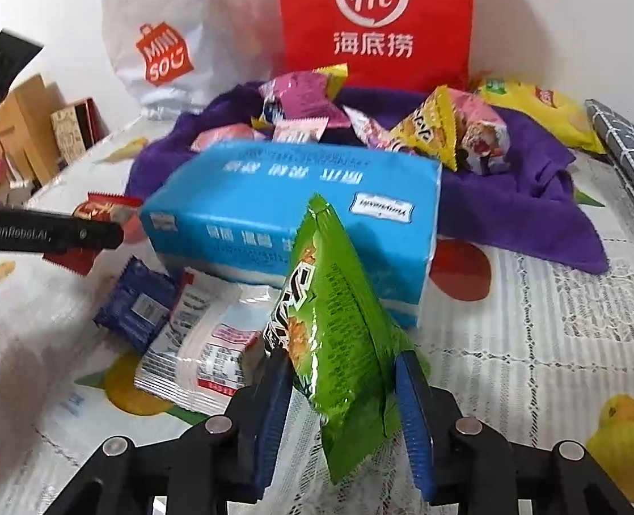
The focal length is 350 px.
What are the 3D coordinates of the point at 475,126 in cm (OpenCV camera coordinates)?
(12.5, -10.7, 24.5)

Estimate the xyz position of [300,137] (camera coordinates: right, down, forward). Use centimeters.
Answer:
(-1.5, -10.4, 29.1)

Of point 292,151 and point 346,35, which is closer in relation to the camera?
point 292,151

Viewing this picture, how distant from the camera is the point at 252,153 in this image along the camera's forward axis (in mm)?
197

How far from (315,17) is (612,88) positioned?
1.432ft

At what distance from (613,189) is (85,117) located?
1.00 metres

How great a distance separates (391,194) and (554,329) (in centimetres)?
12.0

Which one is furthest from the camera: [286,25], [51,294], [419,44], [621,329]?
[286,25]

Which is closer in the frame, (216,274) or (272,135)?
(216,274)

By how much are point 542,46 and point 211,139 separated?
449 millimetres

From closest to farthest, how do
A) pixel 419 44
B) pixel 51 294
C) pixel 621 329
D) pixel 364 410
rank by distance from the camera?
1. pixel 364 410
2. pixel 621 329
3. pixel 51 294
4. pixel 419 44

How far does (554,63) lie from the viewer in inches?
13.92

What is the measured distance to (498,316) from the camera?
0.17 metres

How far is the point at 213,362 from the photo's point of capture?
0.466ft

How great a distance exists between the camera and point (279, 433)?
8.3 centimetres

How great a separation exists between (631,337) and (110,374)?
30.2 cm

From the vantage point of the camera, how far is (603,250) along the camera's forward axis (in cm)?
18.8

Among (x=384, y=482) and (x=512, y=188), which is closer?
(x=384, y=482)

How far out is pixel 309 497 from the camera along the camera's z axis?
0.11 metres

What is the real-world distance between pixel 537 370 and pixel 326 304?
0.12 meters

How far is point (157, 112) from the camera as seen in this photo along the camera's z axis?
46.7cm

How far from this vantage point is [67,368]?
0.16 meters

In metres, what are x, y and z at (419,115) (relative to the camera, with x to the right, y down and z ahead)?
(0.086, -0.123, 0.275)
